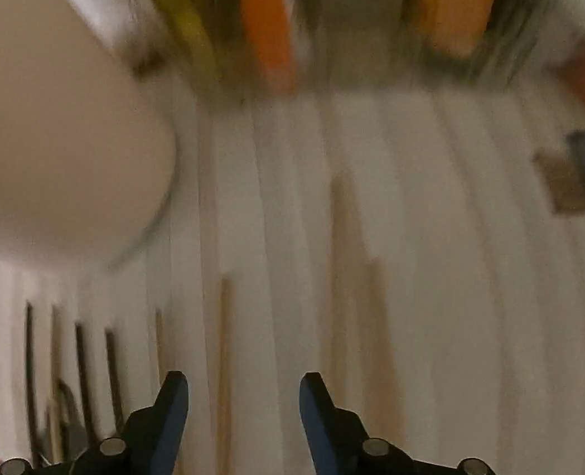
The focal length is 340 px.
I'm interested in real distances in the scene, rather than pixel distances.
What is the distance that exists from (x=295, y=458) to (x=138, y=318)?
0.133 metres

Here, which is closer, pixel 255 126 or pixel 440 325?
pixel 440 325

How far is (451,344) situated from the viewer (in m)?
0.176

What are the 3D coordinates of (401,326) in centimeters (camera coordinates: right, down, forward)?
(6.2, 4.8, 18.3)

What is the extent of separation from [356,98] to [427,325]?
161 millimetres

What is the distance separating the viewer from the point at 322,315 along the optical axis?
7.54 inches

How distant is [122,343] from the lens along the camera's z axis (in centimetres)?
19.8

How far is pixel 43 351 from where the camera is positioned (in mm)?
200

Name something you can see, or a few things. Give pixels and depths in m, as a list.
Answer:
- chopsticks (225, 406): 0.178 m

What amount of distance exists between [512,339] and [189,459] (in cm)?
20.8

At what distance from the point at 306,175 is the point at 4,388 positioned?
29.7 cm

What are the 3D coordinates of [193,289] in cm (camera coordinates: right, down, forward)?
(-6.2, 3.2, 20.8)

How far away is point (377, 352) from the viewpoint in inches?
7.09

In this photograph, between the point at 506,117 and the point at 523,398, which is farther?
the point at 506,117

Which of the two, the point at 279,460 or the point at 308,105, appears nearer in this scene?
the point at 279,460

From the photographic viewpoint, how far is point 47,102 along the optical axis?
120 mm

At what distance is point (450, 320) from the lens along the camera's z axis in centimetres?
18.1

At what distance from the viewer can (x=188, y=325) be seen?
0.199m
